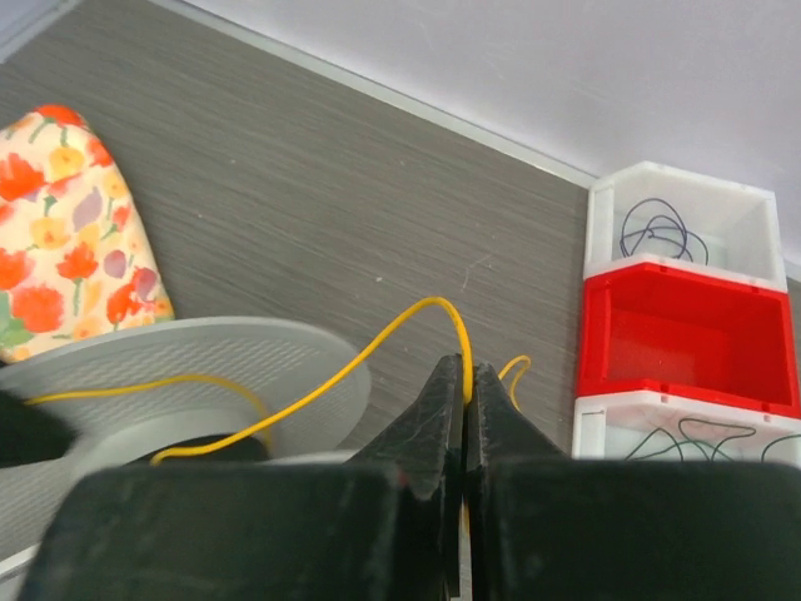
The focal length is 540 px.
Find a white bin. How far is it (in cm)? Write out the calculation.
Position in the image: (725, 209)
Edge pixels: (588, 217), (777, 231)
Span in pixels = sqrt((777 - 588)**2 + (231 - 217)**2) = 190 px
True span ~ 18.4 cm
Depth = focal length * true span / span in pixels = 540 * 18.4 / 190 = 52.3 cm
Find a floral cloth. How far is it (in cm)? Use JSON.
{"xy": [54, 268], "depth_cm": 45.8}
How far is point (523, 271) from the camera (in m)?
0.557
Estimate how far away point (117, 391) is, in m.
0.200
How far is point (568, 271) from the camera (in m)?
0.566
